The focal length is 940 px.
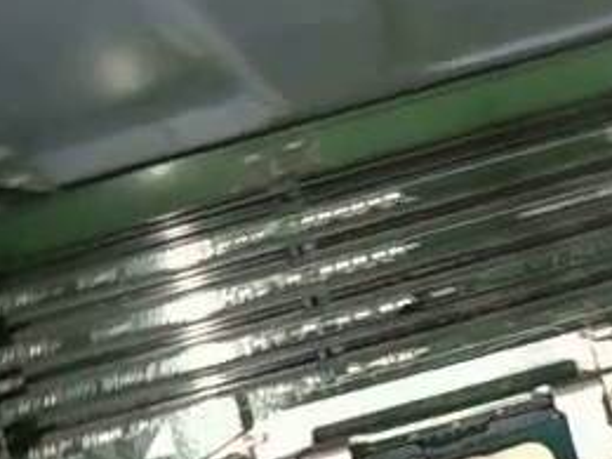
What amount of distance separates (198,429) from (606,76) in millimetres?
105

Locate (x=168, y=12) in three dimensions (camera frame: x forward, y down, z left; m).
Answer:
(0.111, -0.025, 0.015)

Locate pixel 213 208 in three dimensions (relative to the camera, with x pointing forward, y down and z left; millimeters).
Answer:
(184, -4, 17)

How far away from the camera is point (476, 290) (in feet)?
0.583

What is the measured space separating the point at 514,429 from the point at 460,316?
0.078 ft

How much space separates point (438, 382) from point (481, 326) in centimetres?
1.4

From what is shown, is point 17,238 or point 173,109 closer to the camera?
point 173,109

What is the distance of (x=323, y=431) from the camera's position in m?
0.181

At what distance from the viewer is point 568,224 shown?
0.175 m

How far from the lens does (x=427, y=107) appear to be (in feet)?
0.589

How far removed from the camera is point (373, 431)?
0.586 feet

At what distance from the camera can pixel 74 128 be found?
164mm

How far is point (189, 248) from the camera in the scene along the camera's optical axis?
0.185 m

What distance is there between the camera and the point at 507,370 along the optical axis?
0.577 feet

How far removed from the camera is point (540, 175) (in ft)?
0.575

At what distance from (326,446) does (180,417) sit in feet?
0.098

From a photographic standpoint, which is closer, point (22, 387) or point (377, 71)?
point (377, 71)

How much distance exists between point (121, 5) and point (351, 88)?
71 mm

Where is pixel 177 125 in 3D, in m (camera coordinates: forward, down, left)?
(0.179, -0.019, 0.023)
